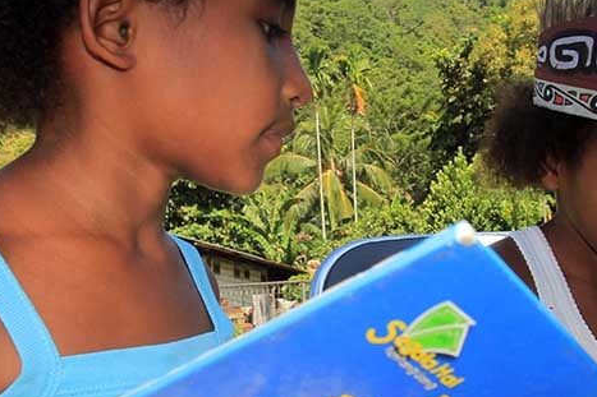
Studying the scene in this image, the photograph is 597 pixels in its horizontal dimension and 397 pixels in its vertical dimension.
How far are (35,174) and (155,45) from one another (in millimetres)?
203

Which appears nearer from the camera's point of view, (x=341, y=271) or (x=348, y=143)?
(x=341, y=271)

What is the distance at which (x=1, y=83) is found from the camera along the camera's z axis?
4.34 ft

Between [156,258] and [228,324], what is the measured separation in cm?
15

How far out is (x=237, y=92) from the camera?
1.14 m

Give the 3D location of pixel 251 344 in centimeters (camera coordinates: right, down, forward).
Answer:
(-3, 8, 61)

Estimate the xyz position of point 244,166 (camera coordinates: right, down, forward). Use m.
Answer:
(-0.06, -0.03, 1.15)

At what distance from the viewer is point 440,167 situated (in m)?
32.5

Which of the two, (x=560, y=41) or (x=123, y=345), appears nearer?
(x=123, y=345)

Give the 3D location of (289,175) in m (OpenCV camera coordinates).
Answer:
(-0.26, -0.69, 32.26)

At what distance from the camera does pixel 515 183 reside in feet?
8.38

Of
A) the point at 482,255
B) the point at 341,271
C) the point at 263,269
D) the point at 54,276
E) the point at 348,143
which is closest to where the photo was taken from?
the point at 482,255

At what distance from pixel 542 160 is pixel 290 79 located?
129 cm

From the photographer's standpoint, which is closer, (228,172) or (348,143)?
(228,172)

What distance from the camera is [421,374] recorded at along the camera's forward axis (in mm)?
638

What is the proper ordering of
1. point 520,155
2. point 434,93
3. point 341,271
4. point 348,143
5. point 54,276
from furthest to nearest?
point 434,93
point 348,143
point 520,155
point 341,271
point 54,276

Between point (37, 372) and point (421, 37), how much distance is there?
41842 mm

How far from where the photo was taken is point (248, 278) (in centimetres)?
2671

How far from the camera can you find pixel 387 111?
39901 millimetres

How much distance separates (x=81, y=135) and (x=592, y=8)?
1.14 metres

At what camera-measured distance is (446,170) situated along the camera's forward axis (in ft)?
82.4

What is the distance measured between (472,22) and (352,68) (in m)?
6.05

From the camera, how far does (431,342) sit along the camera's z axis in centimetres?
62
